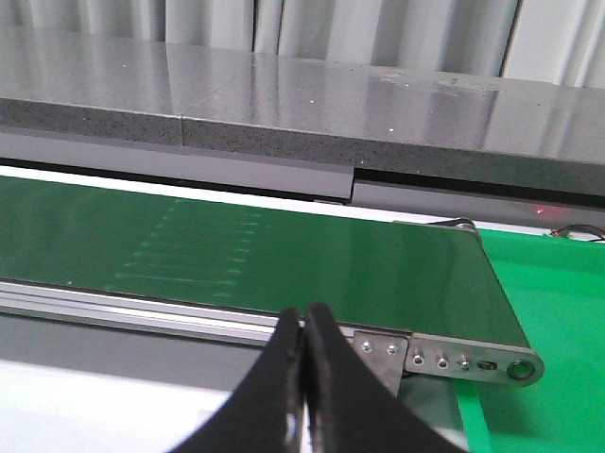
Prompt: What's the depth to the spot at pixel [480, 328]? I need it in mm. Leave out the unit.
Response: 295

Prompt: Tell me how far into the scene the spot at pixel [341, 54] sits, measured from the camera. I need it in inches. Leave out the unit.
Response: 44.9

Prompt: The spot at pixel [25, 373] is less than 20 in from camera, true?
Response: yes

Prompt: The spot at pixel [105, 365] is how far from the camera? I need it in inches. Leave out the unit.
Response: 13.2

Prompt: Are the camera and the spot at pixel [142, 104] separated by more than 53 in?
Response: no

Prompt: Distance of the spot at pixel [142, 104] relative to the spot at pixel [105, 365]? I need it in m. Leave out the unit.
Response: 0.379

